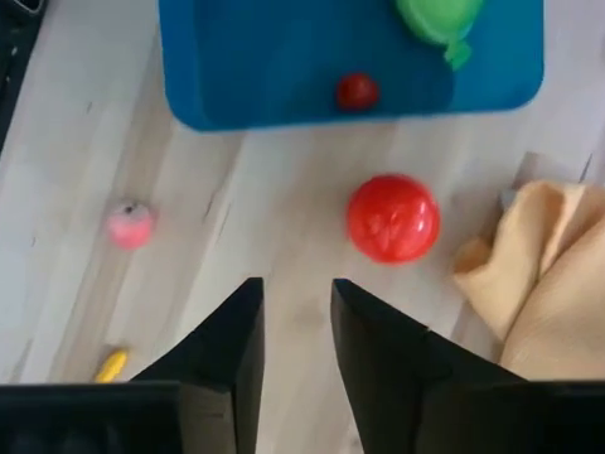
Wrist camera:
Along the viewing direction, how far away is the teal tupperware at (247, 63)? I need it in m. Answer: 0.25 metres.
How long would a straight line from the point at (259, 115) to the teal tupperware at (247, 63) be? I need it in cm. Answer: 3 centimetres.
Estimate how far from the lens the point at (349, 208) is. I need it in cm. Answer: 25 centimetres.
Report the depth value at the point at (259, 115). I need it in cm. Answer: 26 centimetres.
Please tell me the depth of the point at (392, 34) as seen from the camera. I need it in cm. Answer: 26 centimetres.
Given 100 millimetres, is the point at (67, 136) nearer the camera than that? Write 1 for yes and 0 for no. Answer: 0
